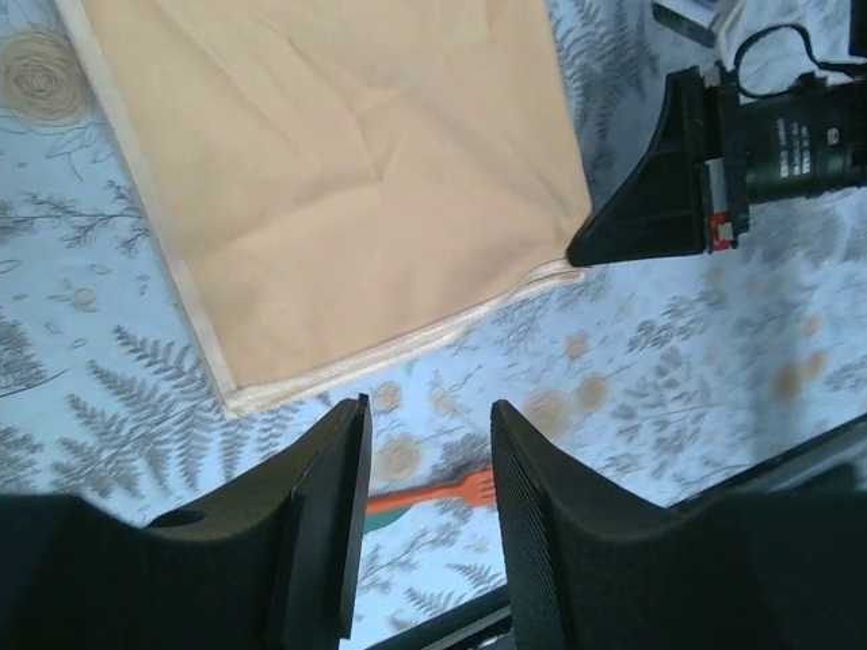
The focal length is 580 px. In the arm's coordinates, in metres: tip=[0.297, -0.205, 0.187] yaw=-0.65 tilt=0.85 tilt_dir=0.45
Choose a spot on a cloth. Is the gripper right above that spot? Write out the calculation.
Cloth: at (346, 136)
Going straight down, the gripper lands at: (279, 325)
Offset right in the image ≈ 0.036 m
Offset up in the image ≈ 0.096 m
Image right, in the arm's axes = (cos(yaw), sin(yaw)) = (cos(-0.65), sin(-0.65)) = (0.796, -0.605)
Image up, in the arm's axes = (-sin(yaw), cos(yaw)) = (0.605, 0.796)
Move = offset right × image right + offset up × image up = 0.036 × (0.796, -0.605) + 0.096 × (0.605, 0.796) = (0.087, 0.055) m
Goal = tip + move = (0.297, -0.205) + (0.087, 0.055) = (0.384, -0.150) m
Distance to move = √(0.087² + 0.055²) = 0.103 m
Lined up (within 0.02 m)? 0.103 ≥ 0.02, so no
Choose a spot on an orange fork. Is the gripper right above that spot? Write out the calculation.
Orange fork: at (473, 488)
Going straight down, the gripper lands at: (279, 325)
Offset right in the image ≈ 0.112 m
Offset up in the image ≈ -0.107 m
Image right, in the arm's axes = (cos(yaw), sin(yaw)) = (cos(-0.65), sin(-0.65)) = (0.796, -0.605)
Image up, in the arm's axes = (-sin(yaw), cos(yaw)) = (0.605, 0.796)
Move = offset right × image right + offset up × image up = 0.112 × (0.796, -0.605) + (-0.107) × (0.605, 0.796) = (0.024, -0.153) m
Goal = tip + move = (0.297, -0.205) + (0.024, -0.153) = (0.321, -0.358) m
Distance to move = √(0.024² + (-0.153)²) = 0.155 m
Lined up (within 0.02 m)? 0.155 ≥ 0.02, so no
